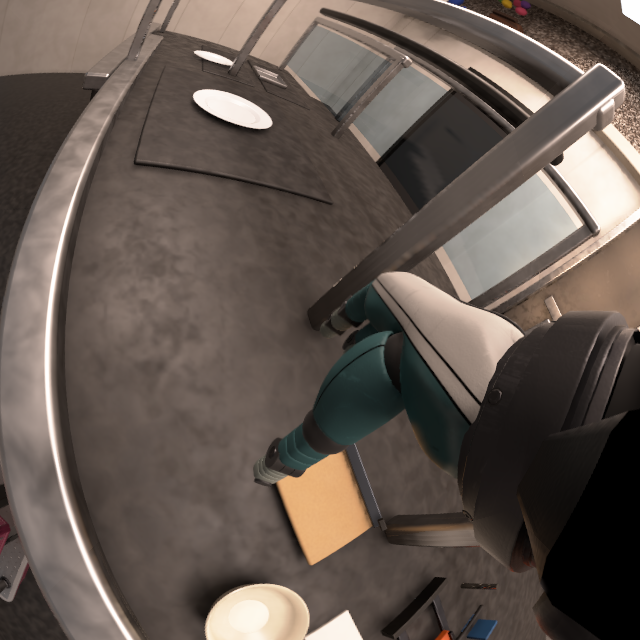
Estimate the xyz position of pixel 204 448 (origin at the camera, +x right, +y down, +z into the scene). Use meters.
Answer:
(-0.152, 0.169, 0.322)

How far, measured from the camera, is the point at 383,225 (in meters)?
0.984

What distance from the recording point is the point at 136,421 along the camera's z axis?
0.285 meters

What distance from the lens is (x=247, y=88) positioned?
982 millimetres

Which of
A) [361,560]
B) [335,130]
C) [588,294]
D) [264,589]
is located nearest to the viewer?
[264,589]

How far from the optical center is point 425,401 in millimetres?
66

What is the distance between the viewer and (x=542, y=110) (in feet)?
0.617

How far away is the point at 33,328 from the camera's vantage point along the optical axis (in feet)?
0.655

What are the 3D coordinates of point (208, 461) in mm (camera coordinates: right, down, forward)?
(-146, 185, 317)

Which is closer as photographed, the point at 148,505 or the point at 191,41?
the point at 148,505

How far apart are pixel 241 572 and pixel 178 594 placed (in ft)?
0.305

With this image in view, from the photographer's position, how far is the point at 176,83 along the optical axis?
683 millimetres

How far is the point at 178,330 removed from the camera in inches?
14.89

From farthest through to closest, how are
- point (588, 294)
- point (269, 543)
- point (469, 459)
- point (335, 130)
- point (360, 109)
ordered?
point (588, 294)
point (335, 130)
point (360, 109)
point (269, 543)
point (469, 459)

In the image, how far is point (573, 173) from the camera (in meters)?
1.337

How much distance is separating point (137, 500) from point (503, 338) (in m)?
0.382

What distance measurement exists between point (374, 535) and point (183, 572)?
1.055 ft

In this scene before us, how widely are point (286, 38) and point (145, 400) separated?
4.219m

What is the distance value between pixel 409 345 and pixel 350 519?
41.1cm

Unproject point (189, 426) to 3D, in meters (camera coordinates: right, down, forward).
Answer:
(-0.172, 0.140, 0.325)

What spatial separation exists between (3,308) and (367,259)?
512mm

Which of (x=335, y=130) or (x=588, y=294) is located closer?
(x=335, y=130)
